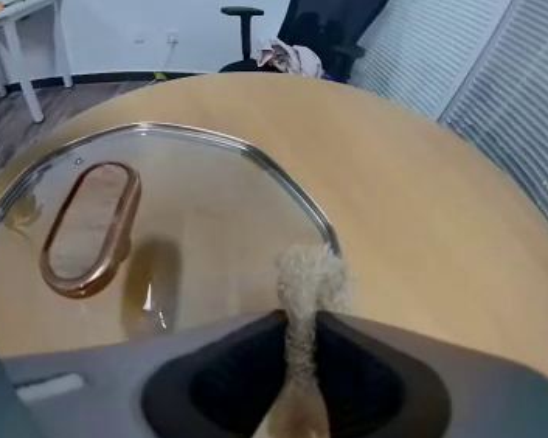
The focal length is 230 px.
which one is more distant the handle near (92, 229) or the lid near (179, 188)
The lid is the farther one.

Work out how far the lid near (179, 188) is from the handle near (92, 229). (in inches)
Looks like 4.4 inches.

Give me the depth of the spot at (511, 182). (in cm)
About 38.9 centimeters.

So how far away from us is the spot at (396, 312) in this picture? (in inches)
That's 7.0 inches.

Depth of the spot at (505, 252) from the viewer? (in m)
0.246 meters, roughly.

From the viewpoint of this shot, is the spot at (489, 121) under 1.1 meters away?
Yep.

